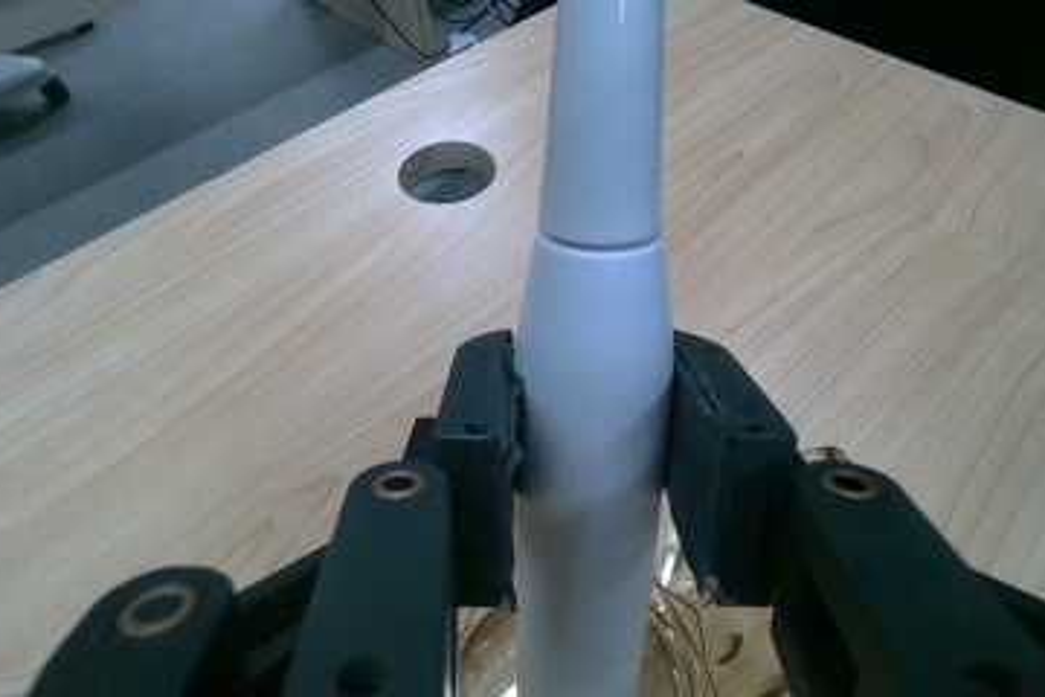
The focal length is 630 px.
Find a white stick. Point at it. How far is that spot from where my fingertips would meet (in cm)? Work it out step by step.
Where the fingertips would meet: pixel (576, 390), depth ≈ 11.4 cm
White stick: pixel (596, 312), depth ≈ 8.6 cm
Forward = object depth - fingertip depth = 8.6 - 11.4 = -2.8 cm
Right of the fingertips ≈ 0.0 cm
Down from the fingertips ≈ -1.2 cm
Distance = √(forward² + right² + down²) = √((-2.8)² + 0.0² + (-1.2)²) = 3.0 cm
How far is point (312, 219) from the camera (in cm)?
30.4
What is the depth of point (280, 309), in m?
0.27
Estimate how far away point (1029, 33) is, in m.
0.72
